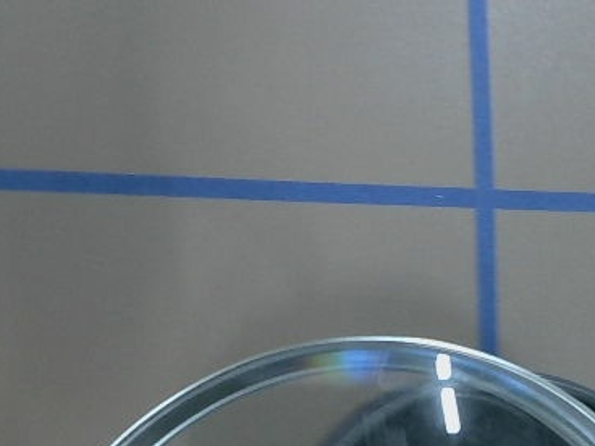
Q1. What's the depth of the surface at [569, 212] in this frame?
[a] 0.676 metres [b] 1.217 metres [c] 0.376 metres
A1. c

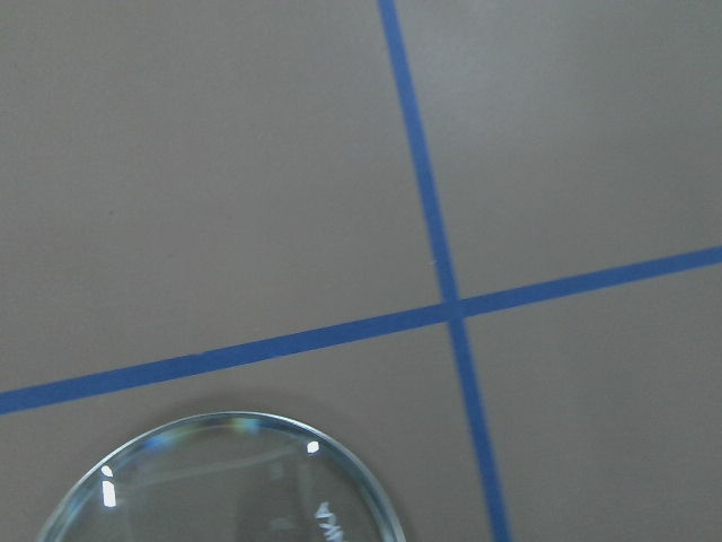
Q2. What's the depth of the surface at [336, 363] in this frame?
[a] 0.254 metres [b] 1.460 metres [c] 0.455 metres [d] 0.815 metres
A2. a

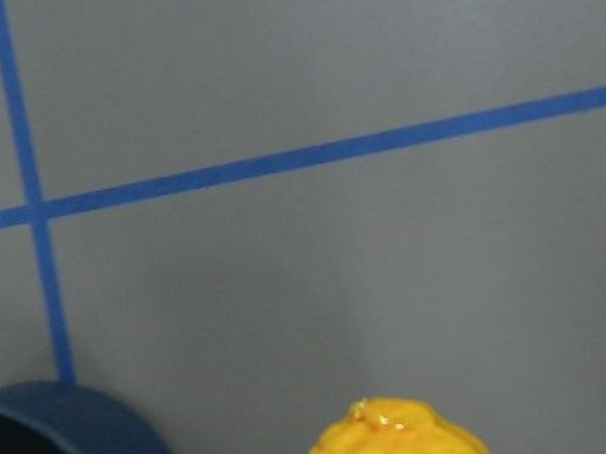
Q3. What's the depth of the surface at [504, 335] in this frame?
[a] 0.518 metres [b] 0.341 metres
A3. b

